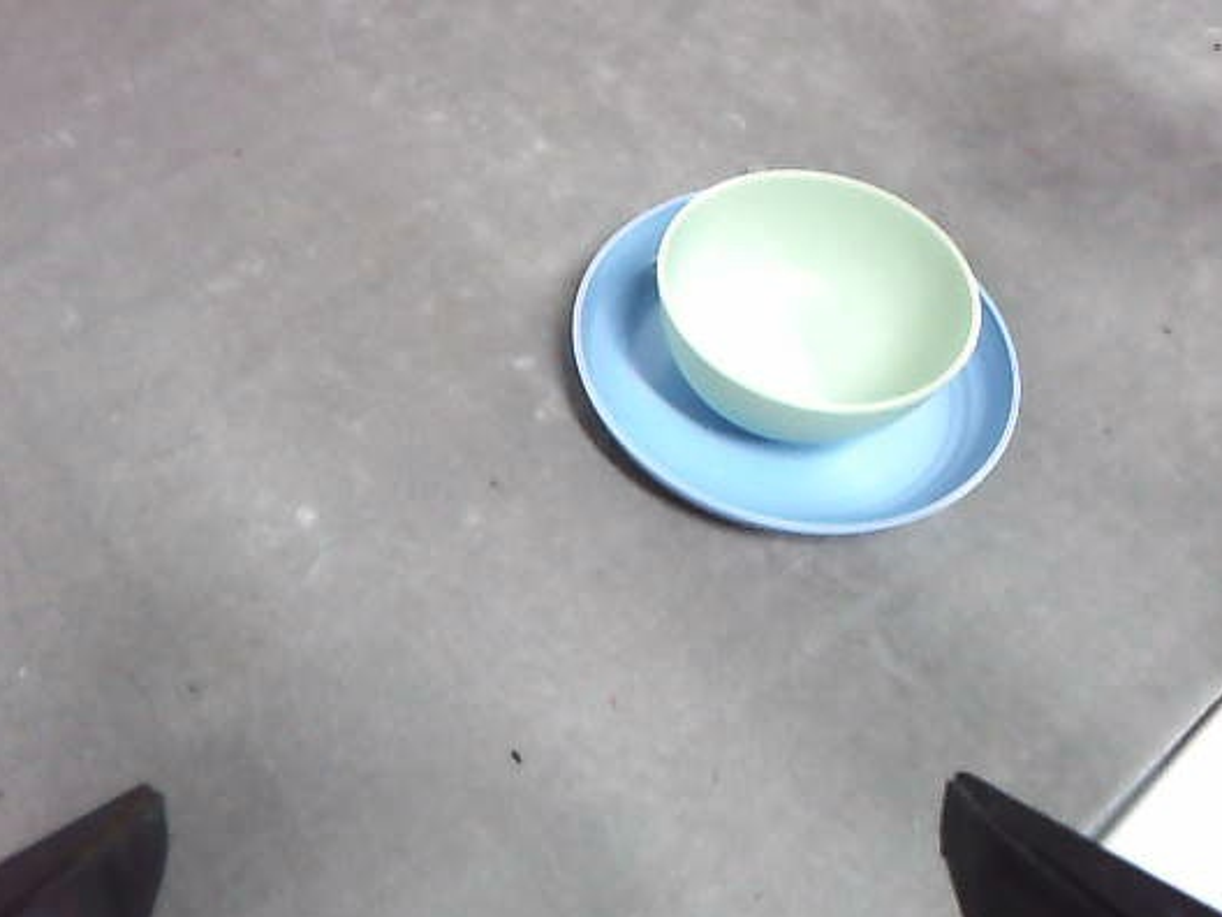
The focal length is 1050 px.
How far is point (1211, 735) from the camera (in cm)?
41.5
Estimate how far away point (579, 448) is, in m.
0.466
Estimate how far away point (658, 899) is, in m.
0.369
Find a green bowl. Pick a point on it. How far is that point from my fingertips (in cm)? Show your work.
Where the fingertips would meet: at (567, 809), depth: about 12.3 cm
Green bowl: at (822, 313), depth: about 50.8 cm
Ahead = object depth - fingertip depth = 50.8 - 12.3 = 38.5 cm
Right of the fingertips: about 12.6 cm
Down from the fingertips: about -14.7 cm
Total distance = sqrt(ahead^2 + right^2 + down^2) = sqrt(38.5^2 + 12.6^2 + (-14.7)^2) = 43.1 cm
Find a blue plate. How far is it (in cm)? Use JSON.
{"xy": [889, 475], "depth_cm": 46.3}
